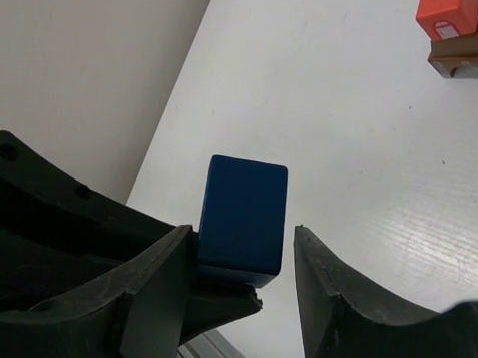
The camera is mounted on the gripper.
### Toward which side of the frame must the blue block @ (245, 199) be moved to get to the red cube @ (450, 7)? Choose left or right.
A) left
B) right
B

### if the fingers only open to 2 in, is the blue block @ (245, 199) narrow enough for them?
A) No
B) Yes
B

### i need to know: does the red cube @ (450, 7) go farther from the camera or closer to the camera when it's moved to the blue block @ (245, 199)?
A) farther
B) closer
B

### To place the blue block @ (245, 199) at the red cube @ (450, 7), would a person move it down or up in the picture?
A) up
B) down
A

